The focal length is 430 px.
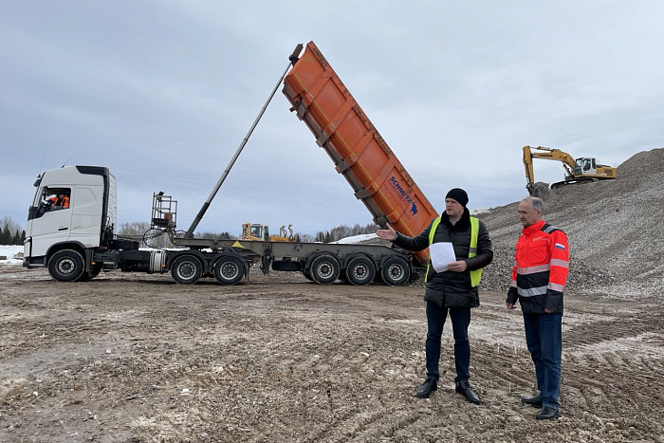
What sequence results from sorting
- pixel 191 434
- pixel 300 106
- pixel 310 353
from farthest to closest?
pixel 300 106 → pixel 310 353 → pixel 191 434

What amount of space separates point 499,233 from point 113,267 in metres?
20.1

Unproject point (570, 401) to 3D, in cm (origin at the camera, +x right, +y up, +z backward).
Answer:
(197, -149, -359)

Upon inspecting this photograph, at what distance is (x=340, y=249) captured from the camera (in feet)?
40.7

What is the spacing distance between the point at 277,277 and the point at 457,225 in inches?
450

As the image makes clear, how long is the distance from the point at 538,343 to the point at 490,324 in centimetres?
378

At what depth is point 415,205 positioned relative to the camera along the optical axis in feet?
38.3

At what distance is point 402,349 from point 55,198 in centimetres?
1008

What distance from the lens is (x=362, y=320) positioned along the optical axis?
6859 mm

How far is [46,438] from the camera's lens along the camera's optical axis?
2.69 metres

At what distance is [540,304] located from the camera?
3.30 m

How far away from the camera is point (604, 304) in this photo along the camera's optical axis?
1055cm

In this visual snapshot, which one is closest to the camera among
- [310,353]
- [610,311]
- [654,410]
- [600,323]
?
[654,410]

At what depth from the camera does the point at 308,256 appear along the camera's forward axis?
12305 millimetres

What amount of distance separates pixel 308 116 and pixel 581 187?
2594cm

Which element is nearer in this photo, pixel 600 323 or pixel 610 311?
pixel 600 323

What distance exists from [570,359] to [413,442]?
10.3 ft

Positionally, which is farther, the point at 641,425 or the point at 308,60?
the point at 308,60

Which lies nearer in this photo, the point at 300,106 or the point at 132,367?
the point at 132,367

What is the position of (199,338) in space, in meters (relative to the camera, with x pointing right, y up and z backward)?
(-1.57, -1.38, -5.14)

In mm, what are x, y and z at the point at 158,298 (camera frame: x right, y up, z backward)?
(-3532, -1568, -8867)

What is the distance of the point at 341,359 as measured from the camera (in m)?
4.47

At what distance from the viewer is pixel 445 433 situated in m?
2.94
